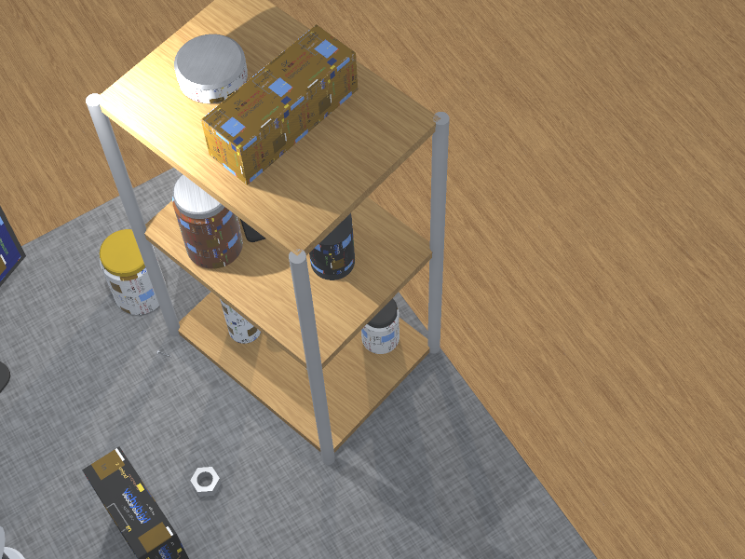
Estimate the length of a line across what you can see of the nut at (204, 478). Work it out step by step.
True span ~ 4.8 cm
Edge pixels: (197, 468), (214, 494)
Span in pixels = sqrt((214 - 197)**2 + (494 - 468)**2) = 31 px
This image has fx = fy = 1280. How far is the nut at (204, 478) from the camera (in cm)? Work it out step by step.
Depth = focal length * true span / span in pixels = 1280 * 4.8 / 31 = 198.2 cm
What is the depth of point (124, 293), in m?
2.03
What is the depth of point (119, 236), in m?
2.01
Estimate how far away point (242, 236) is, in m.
1.80
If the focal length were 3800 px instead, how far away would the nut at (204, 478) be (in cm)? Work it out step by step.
Depth = focal length * true span / span in pixels = 3800 * 4.8 / 31 = 588.4 cm
